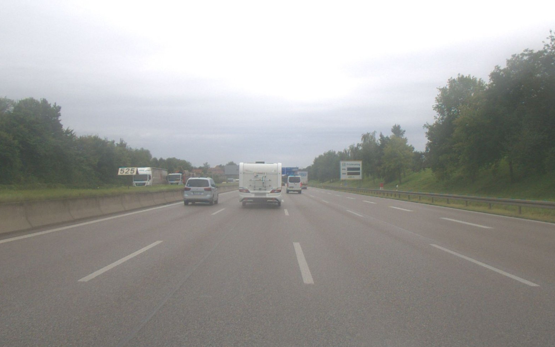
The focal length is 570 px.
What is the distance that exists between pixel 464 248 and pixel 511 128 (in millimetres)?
43363

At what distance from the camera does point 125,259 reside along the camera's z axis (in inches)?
441

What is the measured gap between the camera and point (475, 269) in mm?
10308

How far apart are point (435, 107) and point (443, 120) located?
6.25ft

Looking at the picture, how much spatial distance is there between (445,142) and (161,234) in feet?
194

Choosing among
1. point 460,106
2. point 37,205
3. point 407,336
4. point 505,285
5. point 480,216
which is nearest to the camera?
point 407,336

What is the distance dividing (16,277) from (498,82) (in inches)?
2140

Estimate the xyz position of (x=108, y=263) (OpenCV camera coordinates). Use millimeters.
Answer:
(-3072, 1567, 10442)

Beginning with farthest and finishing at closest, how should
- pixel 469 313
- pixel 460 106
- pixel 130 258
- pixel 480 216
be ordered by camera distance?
pixel 460 106 → pixel 480 216 → pixel 130 258 → pixel 469 313

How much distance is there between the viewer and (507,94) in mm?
57862

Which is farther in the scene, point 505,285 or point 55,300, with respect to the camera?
point 505,285

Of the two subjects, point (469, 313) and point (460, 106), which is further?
point (460, 106)

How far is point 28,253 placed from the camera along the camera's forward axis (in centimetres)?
1174

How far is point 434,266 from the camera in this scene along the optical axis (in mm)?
10590

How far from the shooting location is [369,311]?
6.88m

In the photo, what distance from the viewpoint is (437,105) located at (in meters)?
71.4

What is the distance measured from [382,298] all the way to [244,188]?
24439 millimetres

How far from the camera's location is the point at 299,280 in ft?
29.5

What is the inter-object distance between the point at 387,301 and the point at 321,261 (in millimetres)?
3798

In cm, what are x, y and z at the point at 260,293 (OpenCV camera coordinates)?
(-23, 157, 786)

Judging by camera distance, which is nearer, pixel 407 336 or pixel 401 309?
pixel 407 336

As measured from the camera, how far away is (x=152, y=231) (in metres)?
17.5

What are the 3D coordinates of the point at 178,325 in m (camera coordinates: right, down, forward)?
(-1.05, 1.55, 6.11)
